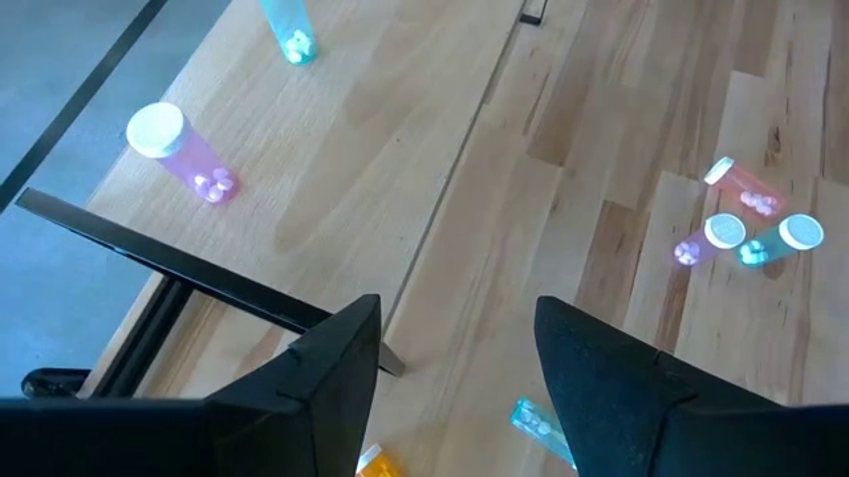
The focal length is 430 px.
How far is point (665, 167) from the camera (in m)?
0.407
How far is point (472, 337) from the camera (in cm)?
36.4
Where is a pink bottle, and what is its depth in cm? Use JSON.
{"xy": [163, 137], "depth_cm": 19.1}
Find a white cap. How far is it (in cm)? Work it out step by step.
Pixel: (800, 229)
Edge pixels: (788, 244), (814, 219)
Size in pixels = √((814 - 788)² + (244 - 219)²) = 36 px
Physical size ≈ 2.6 cm
Distance from the camera = focal length × physical size / size in pixels = 430 × 2.6 / 36 = 31.1 cm
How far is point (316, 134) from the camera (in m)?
0.262
